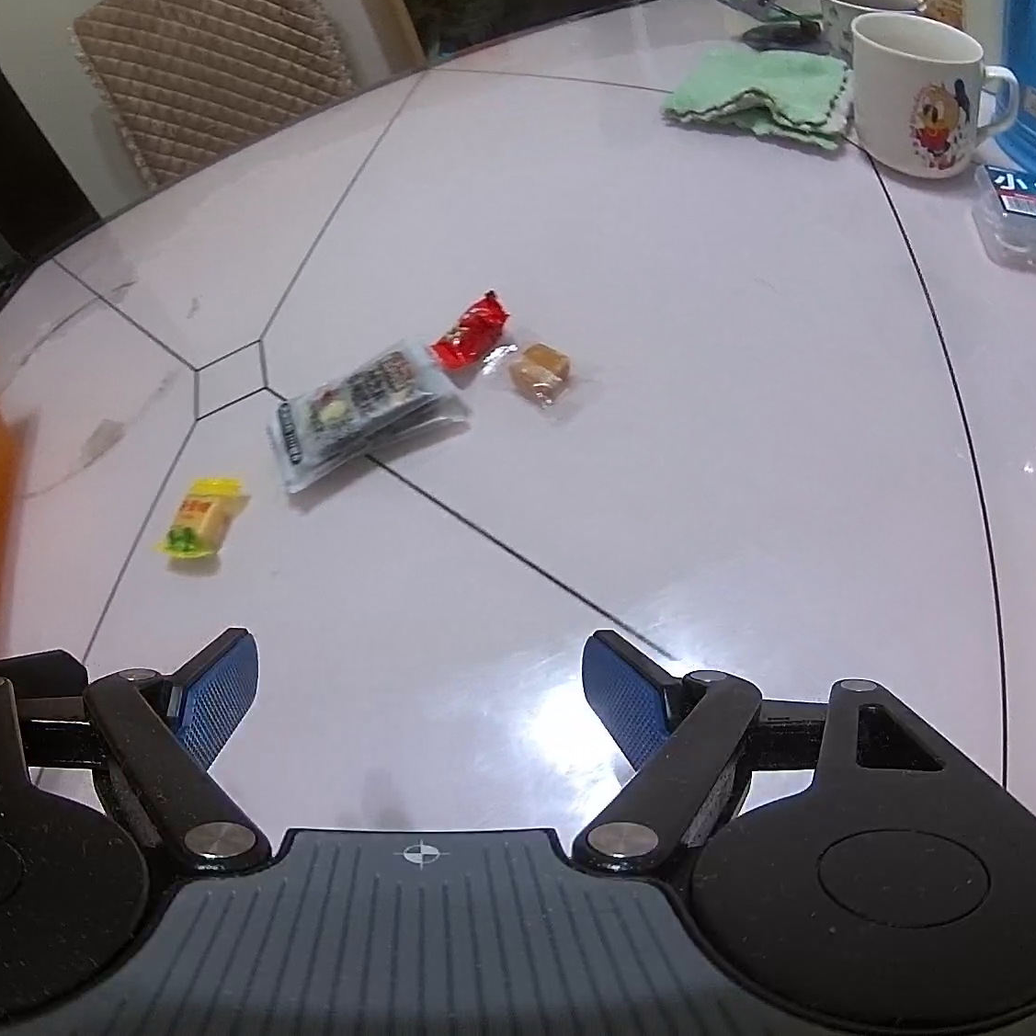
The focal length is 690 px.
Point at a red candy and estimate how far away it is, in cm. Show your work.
Location: (475, 336)
Edges: (439, 362), (503, 309)
Size in pixels = √((503 − 439)² + (362 − 309)²) = 83 px
Actual size ≈ 4.0 cm
Distance = focal length × actual size / size in pixels = 690 × 4.0 / 83 = 33.3 cm
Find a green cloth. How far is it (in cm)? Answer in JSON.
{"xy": [791, 96], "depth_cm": 34.3}
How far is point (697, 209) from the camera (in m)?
0.344
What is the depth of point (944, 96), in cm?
24.5
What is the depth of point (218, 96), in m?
1.057
